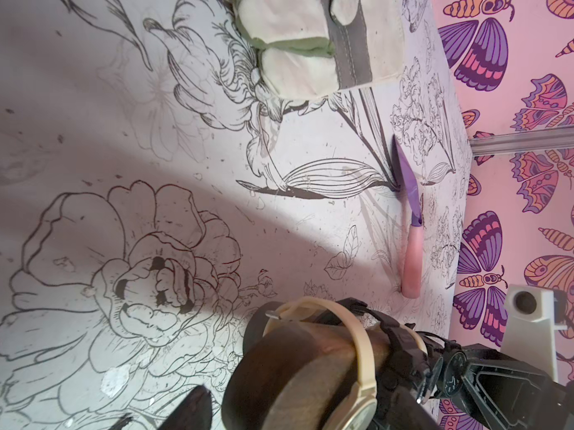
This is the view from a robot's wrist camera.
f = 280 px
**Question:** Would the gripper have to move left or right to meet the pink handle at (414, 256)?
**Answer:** right

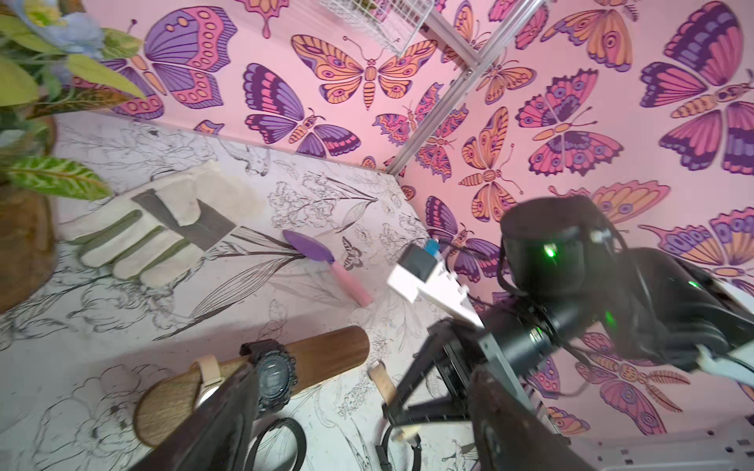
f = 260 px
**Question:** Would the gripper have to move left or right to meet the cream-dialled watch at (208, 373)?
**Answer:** left

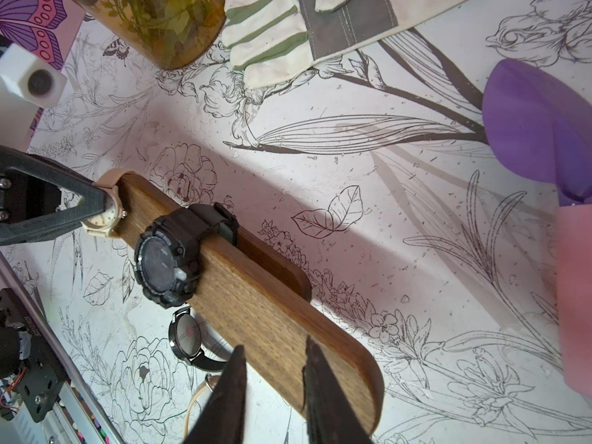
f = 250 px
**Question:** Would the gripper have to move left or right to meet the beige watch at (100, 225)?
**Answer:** left

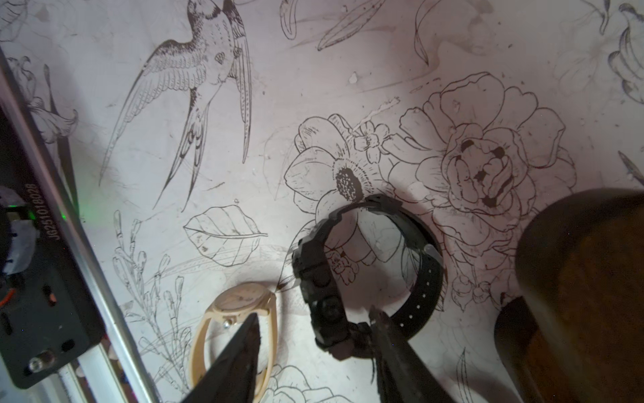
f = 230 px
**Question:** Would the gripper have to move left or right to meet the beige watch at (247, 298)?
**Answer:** left

